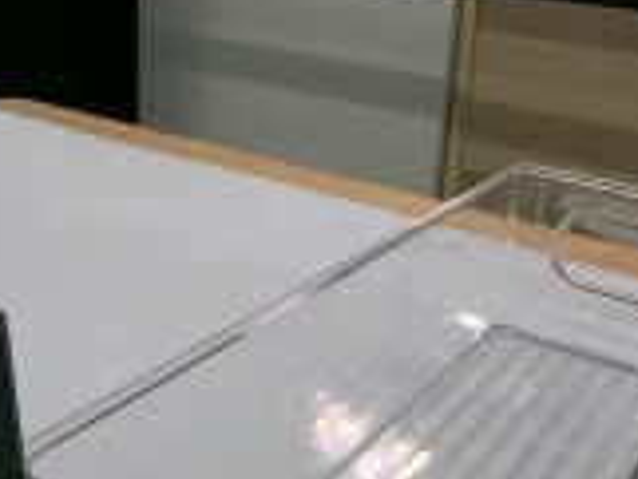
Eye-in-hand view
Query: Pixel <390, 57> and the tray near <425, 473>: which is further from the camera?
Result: Pixel <390, 57>
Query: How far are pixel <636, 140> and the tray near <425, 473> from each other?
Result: 1.27 m
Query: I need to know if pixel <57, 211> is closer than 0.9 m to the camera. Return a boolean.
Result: True
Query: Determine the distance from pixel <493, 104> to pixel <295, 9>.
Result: 0.42 m
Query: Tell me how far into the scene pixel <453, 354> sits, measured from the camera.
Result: 0.34 m
